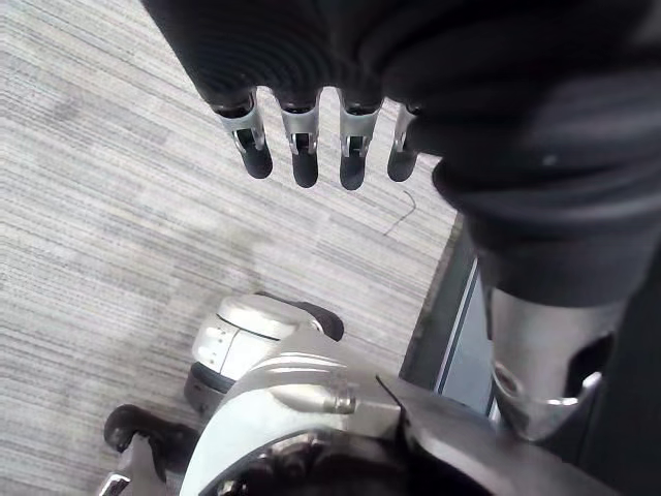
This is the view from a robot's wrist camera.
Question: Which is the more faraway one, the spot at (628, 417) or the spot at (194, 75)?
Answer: The spot at (628, 417)

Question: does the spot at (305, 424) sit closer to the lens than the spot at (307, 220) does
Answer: Yep

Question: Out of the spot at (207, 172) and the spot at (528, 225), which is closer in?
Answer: The spot at (528, 225)

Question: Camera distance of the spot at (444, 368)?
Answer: 19.8 in

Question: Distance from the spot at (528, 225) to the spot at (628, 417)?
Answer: 28.4 in

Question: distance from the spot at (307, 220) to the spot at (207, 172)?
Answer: 7.6 in

